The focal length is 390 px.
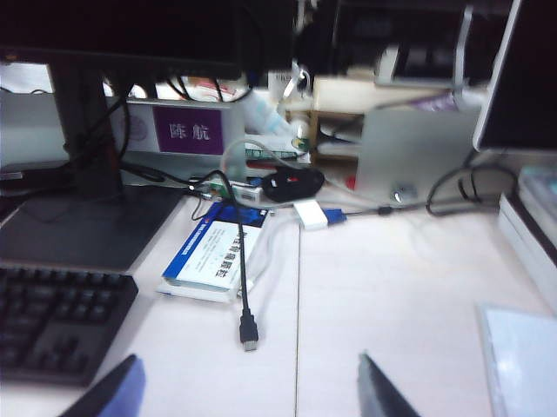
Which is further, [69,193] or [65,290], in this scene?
[69,193]

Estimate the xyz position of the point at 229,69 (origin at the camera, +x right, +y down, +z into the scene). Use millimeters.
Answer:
(-62, -155, 437)

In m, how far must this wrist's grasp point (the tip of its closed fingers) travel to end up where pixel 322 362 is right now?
0.35

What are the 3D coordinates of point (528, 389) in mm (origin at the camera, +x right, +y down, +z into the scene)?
(247, 184, 402)

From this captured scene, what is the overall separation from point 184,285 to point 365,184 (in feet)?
1.20

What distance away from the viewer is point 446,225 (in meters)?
0.63

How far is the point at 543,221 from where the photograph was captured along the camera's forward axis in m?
0.55

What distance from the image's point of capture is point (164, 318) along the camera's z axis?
1.493ft

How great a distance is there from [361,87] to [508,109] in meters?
0.36

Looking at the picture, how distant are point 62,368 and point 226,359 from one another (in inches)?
6.05

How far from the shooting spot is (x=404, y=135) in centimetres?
63.2

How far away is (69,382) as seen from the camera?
1.211 ft

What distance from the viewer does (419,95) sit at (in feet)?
2.27

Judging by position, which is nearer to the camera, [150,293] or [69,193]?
[150,293]

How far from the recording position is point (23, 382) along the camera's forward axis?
1.253 feet

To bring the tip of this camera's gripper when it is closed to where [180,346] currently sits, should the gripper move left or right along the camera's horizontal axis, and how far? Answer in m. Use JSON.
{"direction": "left", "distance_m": 0.104}

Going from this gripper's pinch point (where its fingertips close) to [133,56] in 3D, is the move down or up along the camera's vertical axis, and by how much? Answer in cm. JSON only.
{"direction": "up", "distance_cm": 20.6}

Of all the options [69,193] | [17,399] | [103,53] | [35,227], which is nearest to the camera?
[17,399]

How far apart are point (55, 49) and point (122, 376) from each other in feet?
1.51

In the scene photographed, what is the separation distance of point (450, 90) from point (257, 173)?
1.228 feet

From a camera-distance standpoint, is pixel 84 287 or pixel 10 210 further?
pixel 10 210

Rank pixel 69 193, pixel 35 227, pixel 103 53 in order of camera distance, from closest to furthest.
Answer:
pixel 103 53 < pixel 35 227 < pixel 69 193

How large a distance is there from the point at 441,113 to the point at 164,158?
1.449ft

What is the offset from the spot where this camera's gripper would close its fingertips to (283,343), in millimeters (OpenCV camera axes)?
(6, 109, 339)

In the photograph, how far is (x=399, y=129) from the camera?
0.63 meters

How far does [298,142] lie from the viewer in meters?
0.70

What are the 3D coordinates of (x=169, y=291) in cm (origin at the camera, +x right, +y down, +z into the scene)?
(-14.0, 9.8, 47.5)
